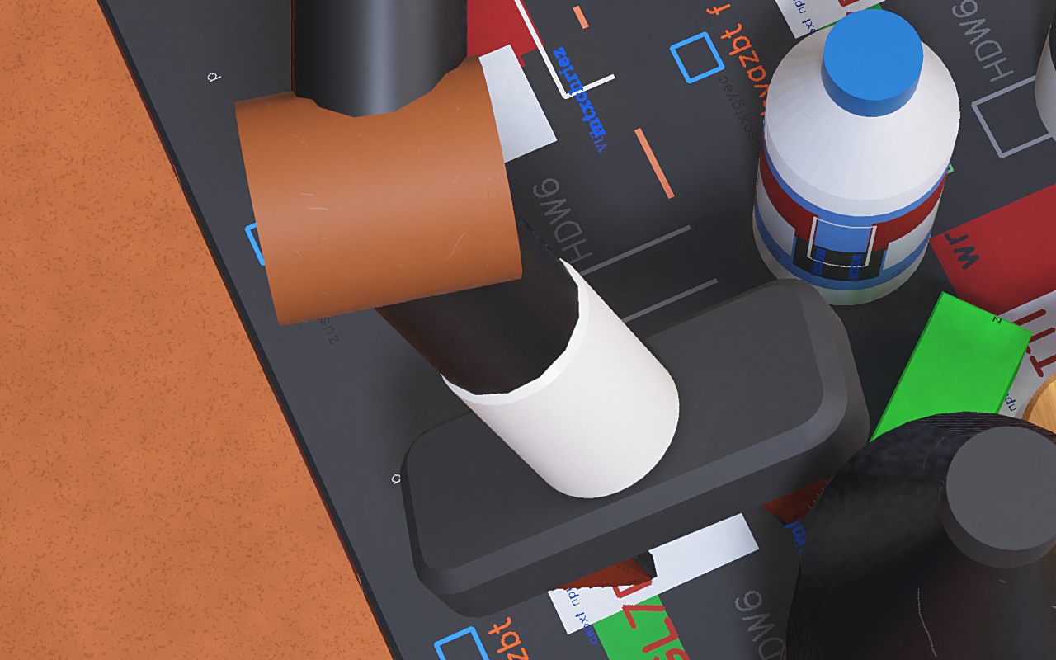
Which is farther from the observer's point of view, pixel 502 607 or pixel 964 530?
pixel 502 607

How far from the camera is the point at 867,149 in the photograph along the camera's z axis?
1001 millimetres

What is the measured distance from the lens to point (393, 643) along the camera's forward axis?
107.0 cm

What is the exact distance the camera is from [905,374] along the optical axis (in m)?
1.052

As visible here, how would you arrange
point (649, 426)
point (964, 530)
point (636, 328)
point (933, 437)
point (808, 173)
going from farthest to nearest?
point (636, 328), point (808, 173), point (649, 426), point (933, 437), point (964, 530)

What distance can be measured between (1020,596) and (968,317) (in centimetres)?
28.6

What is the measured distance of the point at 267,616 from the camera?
6.170ft

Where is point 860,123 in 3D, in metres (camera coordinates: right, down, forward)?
(0.101, -0.063, 0.995)

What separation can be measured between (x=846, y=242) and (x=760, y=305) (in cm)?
14.5

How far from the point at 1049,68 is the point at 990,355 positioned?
10.7cm

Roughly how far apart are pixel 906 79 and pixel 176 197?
1040 mm

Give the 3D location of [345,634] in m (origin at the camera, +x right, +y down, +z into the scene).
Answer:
(-0.105, 0.174, 1.876)

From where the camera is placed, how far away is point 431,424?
1094 millimetres

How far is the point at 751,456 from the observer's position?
35.03 inches

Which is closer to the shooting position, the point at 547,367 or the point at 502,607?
the point at 547,367

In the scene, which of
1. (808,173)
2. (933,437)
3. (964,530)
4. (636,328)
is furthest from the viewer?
(636,328)

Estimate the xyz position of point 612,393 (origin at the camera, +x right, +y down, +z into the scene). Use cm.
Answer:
(2.3, 1.7, 87.1)

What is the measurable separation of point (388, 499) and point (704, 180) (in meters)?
0.156

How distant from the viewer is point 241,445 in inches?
75.40

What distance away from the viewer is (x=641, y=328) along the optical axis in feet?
3.620

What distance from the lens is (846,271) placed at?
107.3cm

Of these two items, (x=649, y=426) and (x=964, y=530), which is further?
(x=649, y=426)
